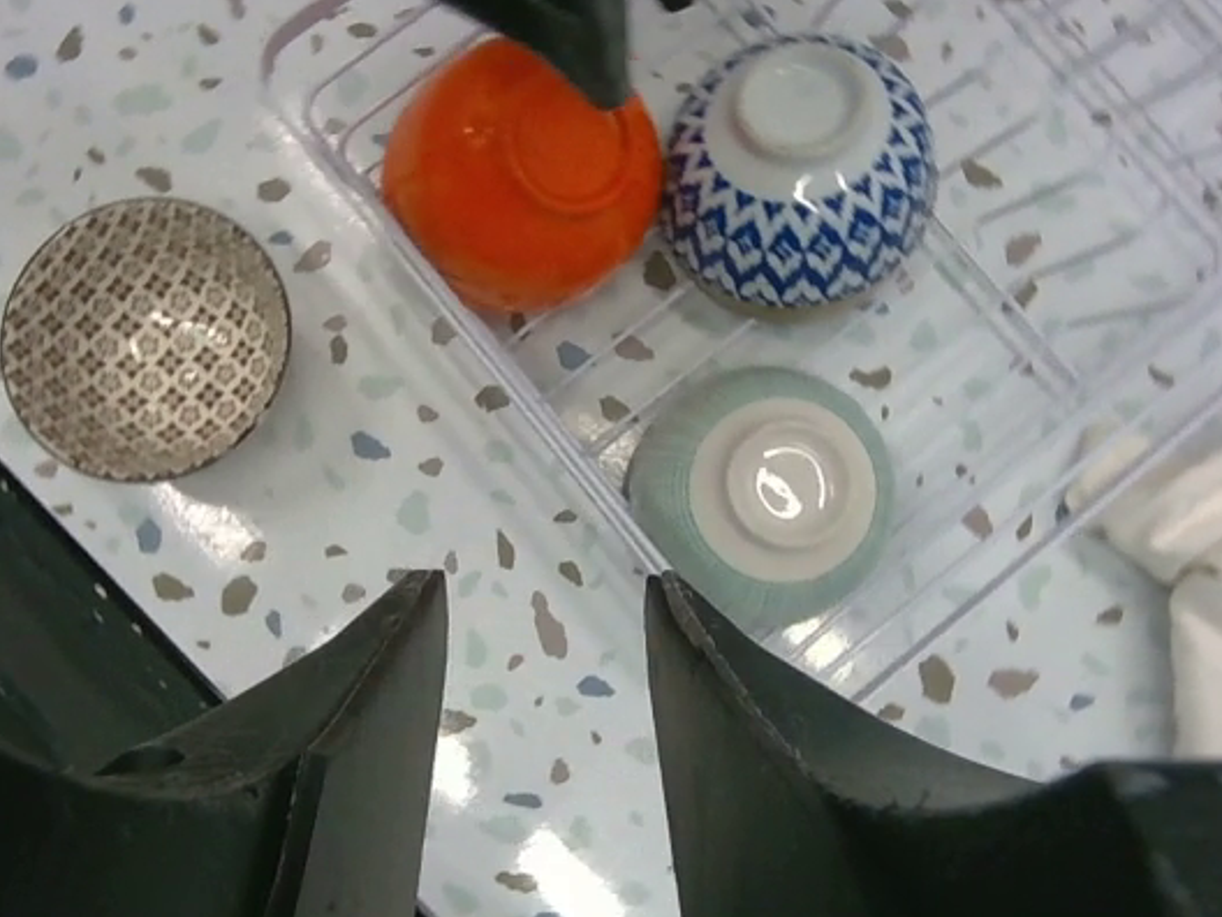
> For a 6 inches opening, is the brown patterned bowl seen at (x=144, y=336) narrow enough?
yes
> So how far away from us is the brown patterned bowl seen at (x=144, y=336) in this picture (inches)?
16.2
